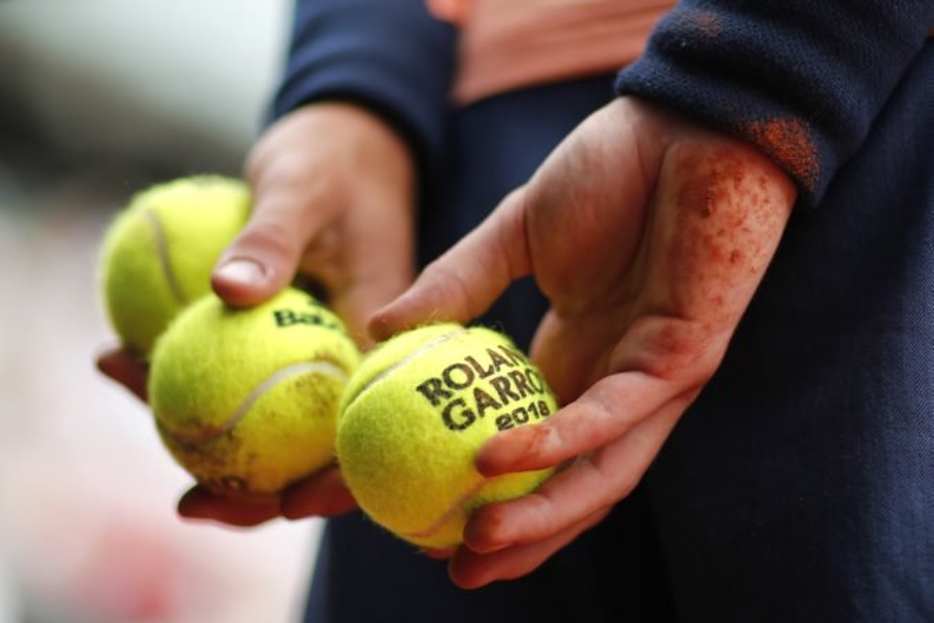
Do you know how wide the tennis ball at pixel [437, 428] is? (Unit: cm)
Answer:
6.6 centimeters.
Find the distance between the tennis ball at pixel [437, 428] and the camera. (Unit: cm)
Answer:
44.7 centimeters.
